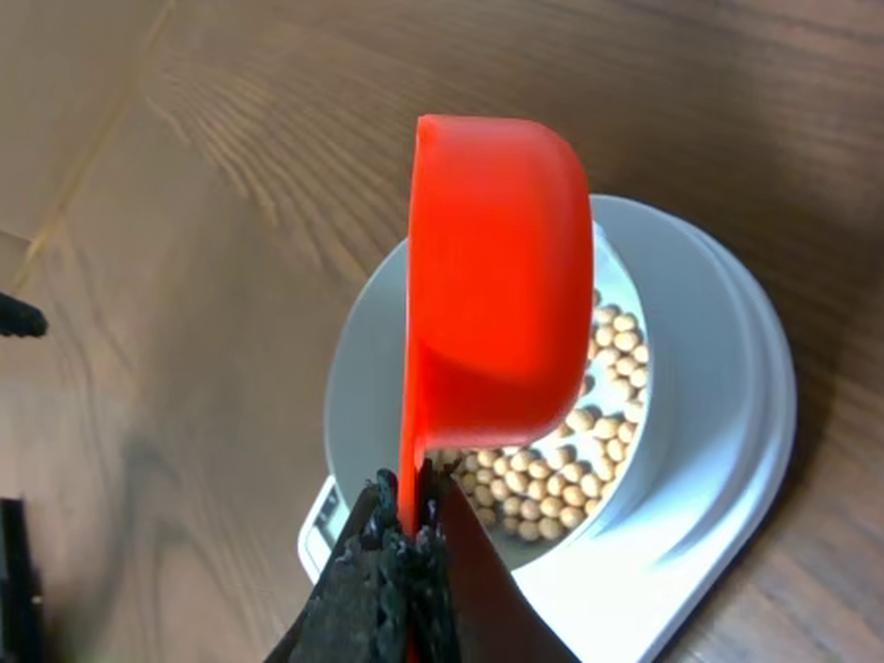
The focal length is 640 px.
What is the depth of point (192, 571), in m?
0.397
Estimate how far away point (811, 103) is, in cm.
23.4
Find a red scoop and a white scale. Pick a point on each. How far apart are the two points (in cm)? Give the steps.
Red scoop: at (502, 206), depth ~ 9.6 cm
White scale: at (616, 592), depth ~ 20.2 cm
Difference in the image plane ~ 12.0 cm
Depth difference = 20.2 - 9.6 = 10.6 cm
Distance = sqrt(difference in the image plane**2 + depth difference**2) = sqrt(12.0**2 + 10.6**2) = 16.0 cm
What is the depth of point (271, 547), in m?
0.355
